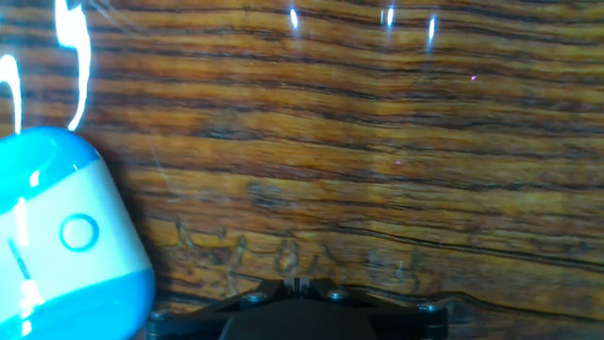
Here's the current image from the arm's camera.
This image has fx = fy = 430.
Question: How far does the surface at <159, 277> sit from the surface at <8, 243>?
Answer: Around 107 millimeters.

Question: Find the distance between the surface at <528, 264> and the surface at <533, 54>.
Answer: Around 162 millimeters.

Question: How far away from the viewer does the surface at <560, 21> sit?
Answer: Around 327 millimeters.

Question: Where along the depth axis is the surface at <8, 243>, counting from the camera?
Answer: Around 303 millimeters.

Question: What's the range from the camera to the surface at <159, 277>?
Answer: Around 336 millimeters.

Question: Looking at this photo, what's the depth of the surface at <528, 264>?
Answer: Around 332 millimeters.

